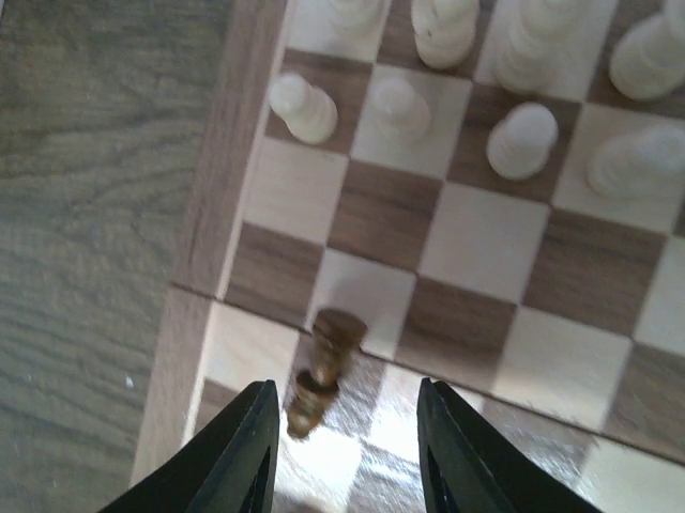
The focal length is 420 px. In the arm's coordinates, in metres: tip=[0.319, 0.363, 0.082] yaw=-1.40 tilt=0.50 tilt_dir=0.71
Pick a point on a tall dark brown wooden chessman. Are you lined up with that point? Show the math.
Tall dark brown wooden chessman: pixel (338, 331)
Spot straight below the gripper: (380, 363)
Gap right in the image ≈ -0.010 m
Gap up in the image ≈ 0.012 m
Image right, in the arm's axes = (cos(yaw), sin(yaw)) = (cos(-1.40), sin(-1.40)) = (0.170, -0.985)
Image up, in the arm's axes = (-sin(yaw), cos(yaw)) = (0.985, 0.170)
Move = gap right × image right + gap up × image up = -0.010 × (0.170, -0.985) + 0.012 × (0.985, 0.170) = (0.010, 0.012) m
New position = tip + move = (0.319, 0.363) + (0.010, 0.012) = (0.329, 0.375) m
Distance to move = √(0.010² + 0.012²) = 0.016 m
Lined up (within 0.02 m)? 0.016 < 0.02, so yes
